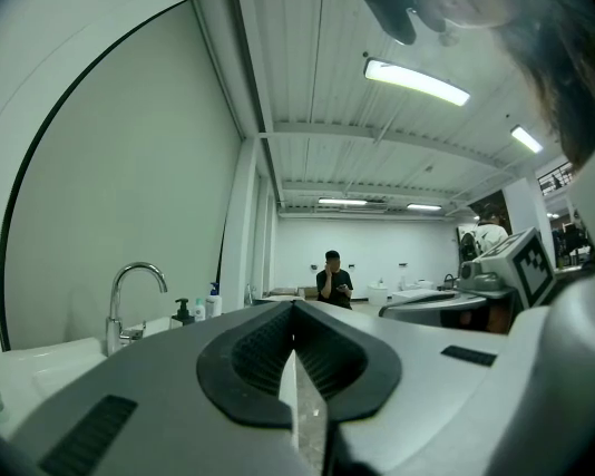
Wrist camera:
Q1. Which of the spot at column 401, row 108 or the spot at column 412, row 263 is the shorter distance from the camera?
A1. spot at column 401, row 108

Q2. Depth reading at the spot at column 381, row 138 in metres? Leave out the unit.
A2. 1.92

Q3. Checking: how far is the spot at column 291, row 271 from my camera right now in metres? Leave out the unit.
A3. 4.23

